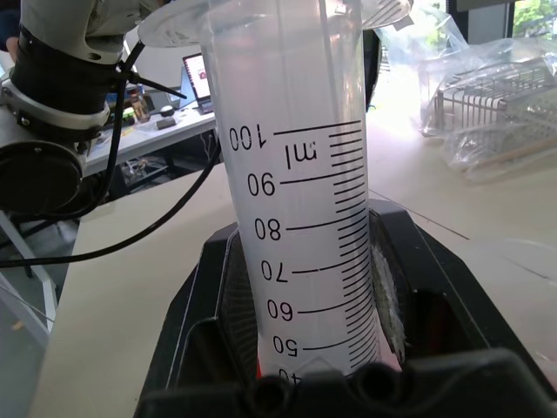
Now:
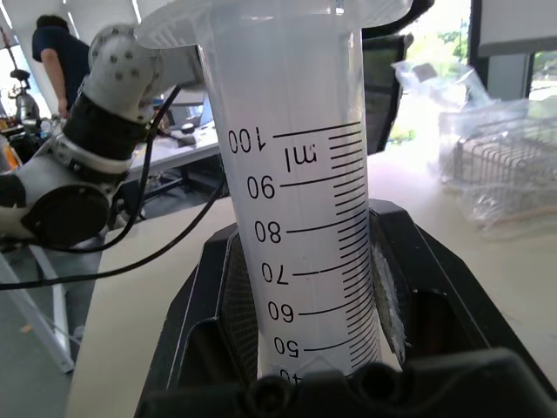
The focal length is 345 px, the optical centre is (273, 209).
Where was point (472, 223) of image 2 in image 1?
[454, 168]
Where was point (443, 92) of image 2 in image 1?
[421, 41]
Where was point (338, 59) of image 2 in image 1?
moved
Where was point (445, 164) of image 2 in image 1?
[426, 114]
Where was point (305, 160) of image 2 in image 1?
moved
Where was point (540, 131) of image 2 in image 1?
[521, 73]
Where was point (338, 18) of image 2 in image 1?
moved
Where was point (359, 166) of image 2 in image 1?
on the gripper
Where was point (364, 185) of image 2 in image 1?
on the gripper
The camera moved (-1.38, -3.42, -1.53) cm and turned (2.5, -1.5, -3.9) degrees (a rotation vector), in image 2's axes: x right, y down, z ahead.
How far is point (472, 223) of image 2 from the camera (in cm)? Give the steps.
In image 1: (454, 168)
Lens distortion: small
With the camera's turn undone = (454, 168) rotated by (-2.5, 1.5, 3.9) degrees = (467, 196)
Disparity in y = 196 - 223 = -27 px
Pixels from centre = 196 - 209 = -13 px
Depth = (focal length * move down - pixels from centre * move ahead) / disparity = (345 * (-3.42) - (-13) * (-1.53)) / (-27) = (-1179.9 - 19.89) / (-27) = -1199.79 / (-27) = 44.4 cm
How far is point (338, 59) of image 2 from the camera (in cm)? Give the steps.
In image 1: it moved, so can't triangulate
Depth: about 6.6 cm
